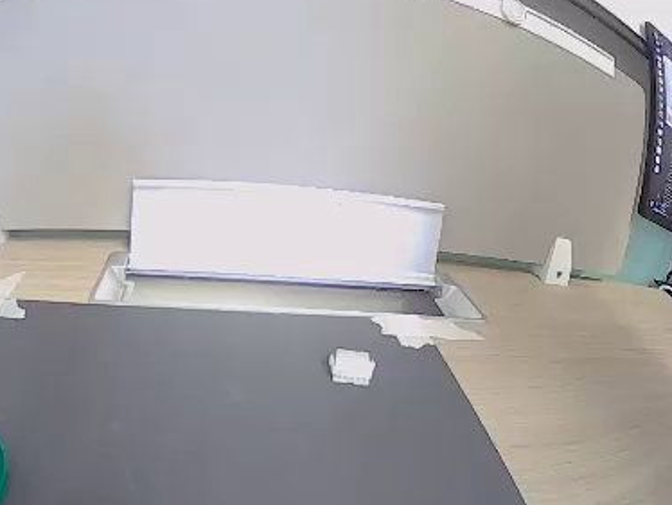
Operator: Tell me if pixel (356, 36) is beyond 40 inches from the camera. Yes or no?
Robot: No.
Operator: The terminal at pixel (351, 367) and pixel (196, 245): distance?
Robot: 8.6 inches.
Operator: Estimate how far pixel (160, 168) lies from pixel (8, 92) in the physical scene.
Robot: 8.5 inches.
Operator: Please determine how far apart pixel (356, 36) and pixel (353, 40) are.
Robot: 0.2 inches.
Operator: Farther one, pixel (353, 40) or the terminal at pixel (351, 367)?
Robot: Pixel (353, 40).
